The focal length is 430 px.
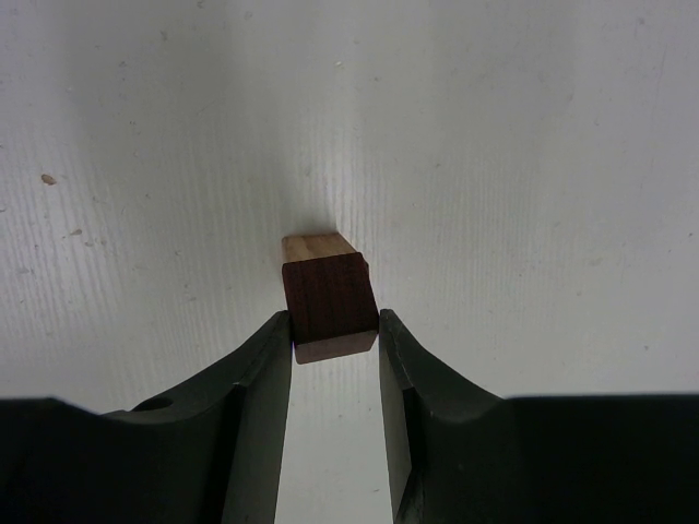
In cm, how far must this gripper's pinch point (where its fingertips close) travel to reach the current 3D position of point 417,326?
9.9

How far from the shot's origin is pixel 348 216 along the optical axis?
0.21 meters

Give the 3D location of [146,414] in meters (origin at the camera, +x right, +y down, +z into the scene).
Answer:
(-0.031, 0.023, 0.065)

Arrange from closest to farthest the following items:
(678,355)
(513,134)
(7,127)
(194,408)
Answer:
(194,408)
(7,127)
(513,134)
(678,355)

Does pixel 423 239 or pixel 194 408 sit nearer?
pixel 194 408

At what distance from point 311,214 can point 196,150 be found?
0.06 metres

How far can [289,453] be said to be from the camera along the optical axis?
242mm

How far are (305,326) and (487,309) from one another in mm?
138

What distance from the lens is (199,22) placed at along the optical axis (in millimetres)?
178

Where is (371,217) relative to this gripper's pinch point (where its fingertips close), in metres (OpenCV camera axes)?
(0.015, -0.043, 0.066)

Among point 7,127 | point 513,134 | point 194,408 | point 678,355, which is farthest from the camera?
point 678,355

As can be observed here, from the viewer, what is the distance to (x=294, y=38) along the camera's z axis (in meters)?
0.19

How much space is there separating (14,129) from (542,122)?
24.1 cm

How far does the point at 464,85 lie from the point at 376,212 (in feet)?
0.24

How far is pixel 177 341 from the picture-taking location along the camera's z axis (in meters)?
0.21

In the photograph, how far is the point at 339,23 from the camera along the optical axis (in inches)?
7.43

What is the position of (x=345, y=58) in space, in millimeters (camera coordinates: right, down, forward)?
(-3, -93, 193)

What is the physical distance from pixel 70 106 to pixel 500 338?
24.2 cm

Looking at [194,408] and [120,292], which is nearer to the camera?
[194,408]

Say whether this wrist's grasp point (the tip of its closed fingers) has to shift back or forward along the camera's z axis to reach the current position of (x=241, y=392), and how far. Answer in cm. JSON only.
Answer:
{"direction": "back", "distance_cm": 6.6}

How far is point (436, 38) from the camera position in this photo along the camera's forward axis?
19.9cm

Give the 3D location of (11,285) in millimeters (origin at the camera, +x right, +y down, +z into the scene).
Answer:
(-151, 9, 189)

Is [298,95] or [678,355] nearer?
[298,95]

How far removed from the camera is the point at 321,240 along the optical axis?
0.20m

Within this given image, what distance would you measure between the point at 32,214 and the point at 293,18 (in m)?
0.14

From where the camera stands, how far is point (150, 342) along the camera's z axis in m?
0.21

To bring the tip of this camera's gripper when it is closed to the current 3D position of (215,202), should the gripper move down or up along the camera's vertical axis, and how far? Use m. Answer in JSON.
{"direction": "up", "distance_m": 0.048}
